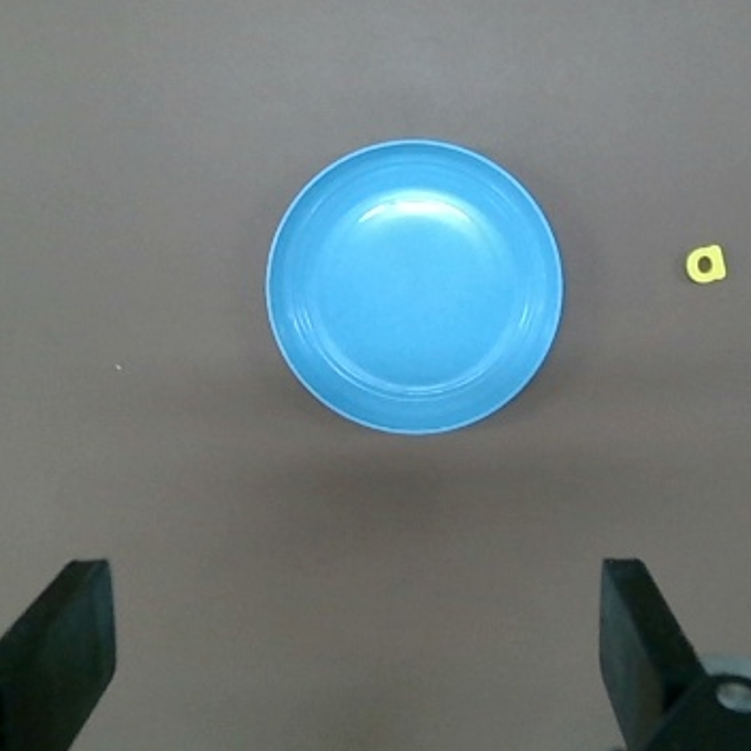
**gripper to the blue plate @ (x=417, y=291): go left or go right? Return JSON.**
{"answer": "right"}

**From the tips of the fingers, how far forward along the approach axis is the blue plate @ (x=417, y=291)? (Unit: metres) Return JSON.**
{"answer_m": 0.408}

